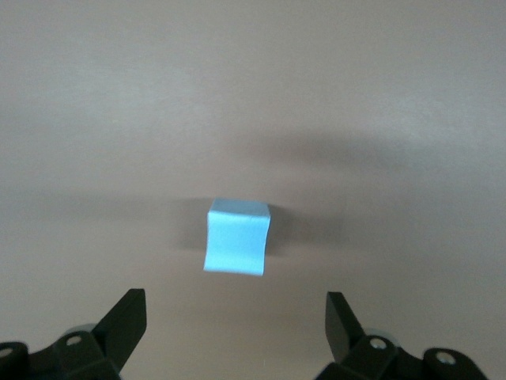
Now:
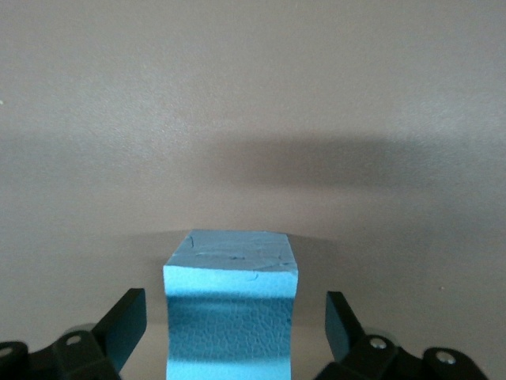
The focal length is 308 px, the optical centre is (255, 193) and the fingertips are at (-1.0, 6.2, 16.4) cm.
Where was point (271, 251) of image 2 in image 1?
[258, 209]
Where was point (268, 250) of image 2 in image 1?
[257, 209]
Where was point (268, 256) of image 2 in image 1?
[256, 211]
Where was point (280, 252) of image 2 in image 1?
[263, 210]
